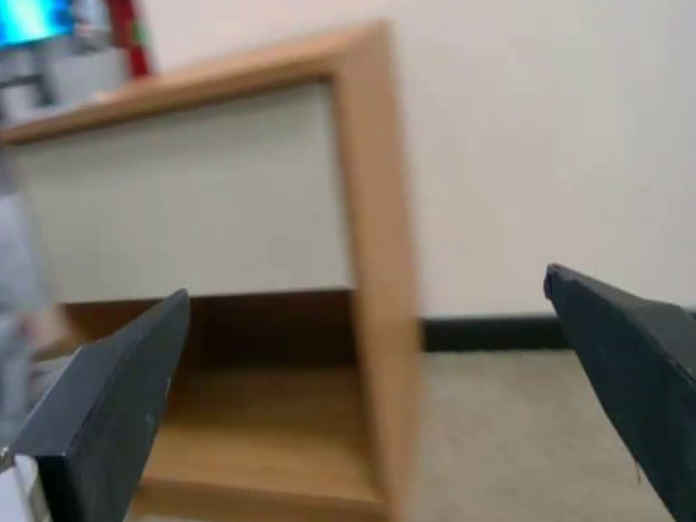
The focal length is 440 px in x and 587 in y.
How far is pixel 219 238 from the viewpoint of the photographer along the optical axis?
1.500ft

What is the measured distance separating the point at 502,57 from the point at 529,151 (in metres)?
0.118

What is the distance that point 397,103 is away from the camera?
2.283 feet

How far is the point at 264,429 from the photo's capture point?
647 millimetres

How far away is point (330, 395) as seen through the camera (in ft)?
2.246

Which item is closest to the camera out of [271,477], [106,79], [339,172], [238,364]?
[339,172]

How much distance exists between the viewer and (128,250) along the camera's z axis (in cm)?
48.7

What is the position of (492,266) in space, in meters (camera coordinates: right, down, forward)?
(0.247, 0.007, 0.768)

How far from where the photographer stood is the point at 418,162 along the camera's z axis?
729 mm

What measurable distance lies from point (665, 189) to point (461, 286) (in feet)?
1.061

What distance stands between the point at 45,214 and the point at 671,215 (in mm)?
865

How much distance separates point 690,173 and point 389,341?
1.625ft

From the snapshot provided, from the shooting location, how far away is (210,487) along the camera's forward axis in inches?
23.43

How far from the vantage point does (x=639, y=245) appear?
27.92 inches

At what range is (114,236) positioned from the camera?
0.484 meters

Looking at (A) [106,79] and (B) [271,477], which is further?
(A) [106,79]

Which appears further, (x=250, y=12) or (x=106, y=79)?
(x=106, y=79)

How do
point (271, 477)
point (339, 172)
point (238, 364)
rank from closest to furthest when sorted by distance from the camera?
point (339, 172)
point (271, 477)
point (238, 364)

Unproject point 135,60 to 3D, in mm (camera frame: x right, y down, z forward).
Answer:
(-457, -324, 926)

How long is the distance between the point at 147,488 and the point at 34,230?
12.46 inches

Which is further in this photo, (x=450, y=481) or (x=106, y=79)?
(x=106, y=79)

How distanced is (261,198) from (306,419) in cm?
31.3

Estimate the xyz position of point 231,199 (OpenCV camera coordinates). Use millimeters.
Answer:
(-116, -46, 437)
